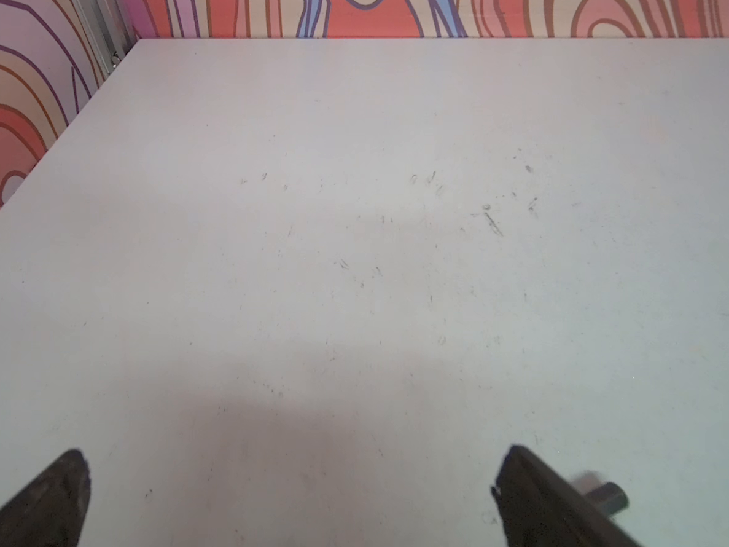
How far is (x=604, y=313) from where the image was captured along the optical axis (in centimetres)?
21.6

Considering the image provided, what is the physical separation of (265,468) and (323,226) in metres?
0.124

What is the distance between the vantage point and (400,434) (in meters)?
0.177

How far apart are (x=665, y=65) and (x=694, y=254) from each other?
18.7cm

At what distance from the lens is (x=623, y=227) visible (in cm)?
24.8

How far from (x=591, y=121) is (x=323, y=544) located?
292 mm

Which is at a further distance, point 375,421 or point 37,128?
point 37,128

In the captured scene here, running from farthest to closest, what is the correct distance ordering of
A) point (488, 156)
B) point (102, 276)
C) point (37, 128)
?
point (37, 128), point (488, 156), point (102, 276)

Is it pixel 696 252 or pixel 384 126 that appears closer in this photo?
pixel 696 252

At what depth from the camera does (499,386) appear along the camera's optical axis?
0.192 meters

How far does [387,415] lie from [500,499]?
0.079 metres

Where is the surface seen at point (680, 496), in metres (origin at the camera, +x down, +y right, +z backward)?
(0.072, 0.108, -0.174)

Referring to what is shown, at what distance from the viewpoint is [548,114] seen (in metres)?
0.307

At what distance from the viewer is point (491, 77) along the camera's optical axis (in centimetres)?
33.5

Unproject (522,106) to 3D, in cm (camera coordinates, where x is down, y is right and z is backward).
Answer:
(-11.4, 11.0, -31.3)

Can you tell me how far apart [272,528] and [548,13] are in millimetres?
438

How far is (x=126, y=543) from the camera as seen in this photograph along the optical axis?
0.146 meters

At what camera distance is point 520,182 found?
0.266 meters

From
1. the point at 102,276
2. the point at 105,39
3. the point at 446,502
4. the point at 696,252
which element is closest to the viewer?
the point at 446,502

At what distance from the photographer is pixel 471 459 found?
6.87 inches

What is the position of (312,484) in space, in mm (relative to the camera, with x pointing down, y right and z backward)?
(75, -21, -164)

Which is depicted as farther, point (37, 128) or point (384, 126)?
point (37, 128)

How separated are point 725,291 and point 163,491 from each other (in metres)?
0.265
